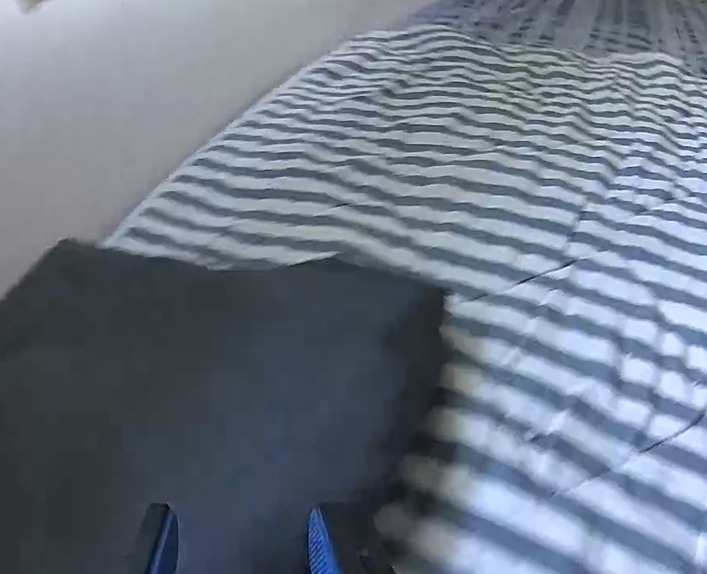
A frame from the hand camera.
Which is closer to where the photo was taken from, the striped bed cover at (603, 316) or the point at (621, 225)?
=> striped bed cover at (603, 316)
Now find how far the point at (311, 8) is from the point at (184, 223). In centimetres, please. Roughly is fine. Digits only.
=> 30
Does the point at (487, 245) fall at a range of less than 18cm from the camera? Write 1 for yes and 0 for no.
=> 0
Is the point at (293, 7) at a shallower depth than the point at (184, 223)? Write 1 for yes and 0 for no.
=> 0
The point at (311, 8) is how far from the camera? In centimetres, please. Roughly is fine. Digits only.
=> 49
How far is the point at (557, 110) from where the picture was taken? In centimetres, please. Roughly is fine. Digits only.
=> 37
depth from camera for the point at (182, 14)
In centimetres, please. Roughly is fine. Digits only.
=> 36
